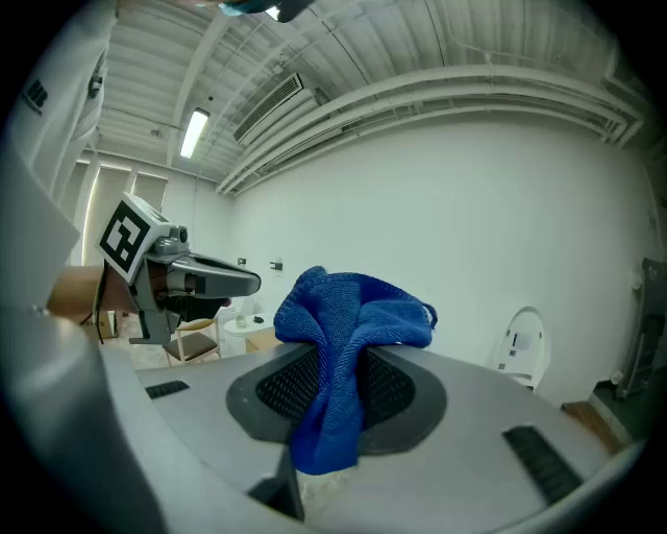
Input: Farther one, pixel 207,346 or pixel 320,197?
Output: pixel 320,197
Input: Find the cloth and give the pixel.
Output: 349,335
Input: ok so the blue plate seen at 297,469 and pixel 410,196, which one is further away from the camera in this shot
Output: blue plate not found
